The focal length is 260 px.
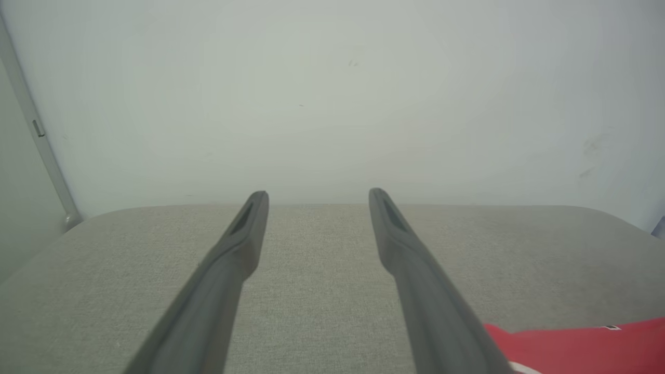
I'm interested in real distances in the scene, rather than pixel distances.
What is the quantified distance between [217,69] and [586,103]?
897 millimetres

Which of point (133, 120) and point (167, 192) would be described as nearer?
point (133, 120)

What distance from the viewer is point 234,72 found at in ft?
1.705

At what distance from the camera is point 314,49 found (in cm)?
51.6

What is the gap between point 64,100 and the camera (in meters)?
0.507

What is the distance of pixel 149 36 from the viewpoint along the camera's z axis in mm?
475

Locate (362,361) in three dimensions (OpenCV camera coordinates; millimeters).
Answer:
(29, 165, 228)

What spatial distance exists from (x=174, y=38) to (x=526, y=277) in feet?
2.316

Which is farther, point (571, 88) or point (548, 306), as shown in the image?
point (571, 88)

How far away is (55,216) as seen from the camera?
56.4 centimetres

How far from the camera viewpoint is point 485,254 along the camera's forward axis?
0.371 m

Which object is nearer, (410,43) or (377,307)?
(377,307)

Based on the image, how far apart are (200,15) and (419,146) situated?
0.540 metres

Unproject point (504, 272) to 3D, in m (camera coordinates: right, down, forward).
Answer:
(0.233, 0.125, 0.337)

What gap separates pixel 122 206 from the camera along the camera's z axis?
63.0 cm

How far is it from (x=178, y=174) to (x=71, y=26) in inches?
13.44

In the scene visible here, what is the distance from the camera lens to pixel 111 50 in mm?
477

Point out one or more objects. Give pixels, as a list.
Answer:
- pipe (41,150)
- garment (571,343)
